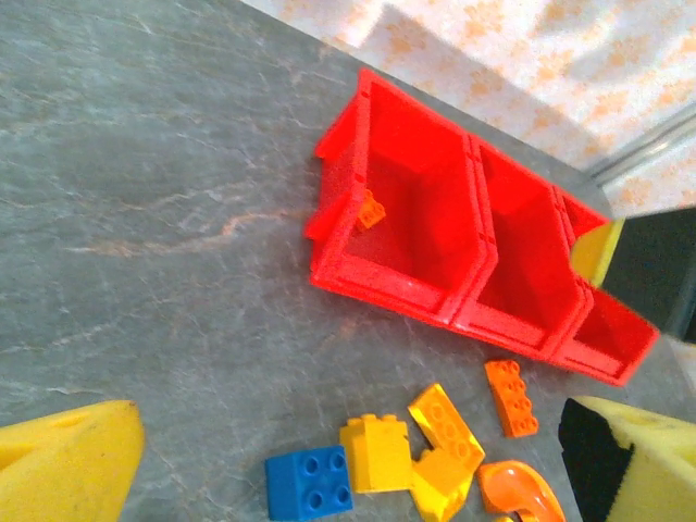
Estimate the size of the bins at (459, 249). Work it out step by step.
Actual size ≈ 36.9 cm
Edges: (322, 165), (640, 362)
Apparent size = sqrt((640 - 322)^2 + (362 - 165)^2) = 374 px
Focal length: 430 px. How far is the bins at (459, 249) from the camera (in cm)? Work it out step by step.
Depth = focal length * actual size / apparent size = 430 * 36.9 / 374 = 42.4 cm
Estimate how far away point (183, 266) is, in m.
0.27
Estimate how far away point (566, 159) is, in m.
0.76
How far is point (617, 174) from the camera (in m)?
0.76
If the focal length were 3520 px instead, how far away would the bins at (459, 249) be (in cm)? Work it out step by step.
Depth = focal length * actual size / apparent size = 3520 * 36.9 / 374 = 347.3 cm
